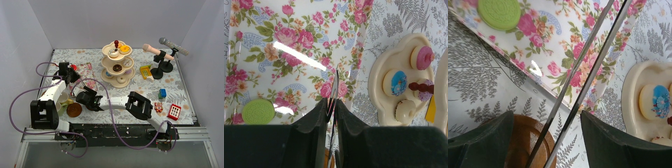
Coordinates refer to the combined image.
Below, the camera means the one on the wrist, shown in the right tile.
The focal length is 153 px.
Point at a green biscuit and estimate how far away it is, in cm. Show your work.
Location: (499, 13)
Opposite edges: (480, 15), (520, 15)
Size in the image = 520 − 480 = 40 px
True size ≈ 4.2 cm
Depth = focal length × true size / size in the image = 153 × 4.2 / 40 = 16.1 cm
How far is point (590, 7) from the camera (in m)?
0.232
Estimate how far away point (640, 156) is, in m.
0.053
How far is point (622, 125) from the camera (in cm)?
26.9
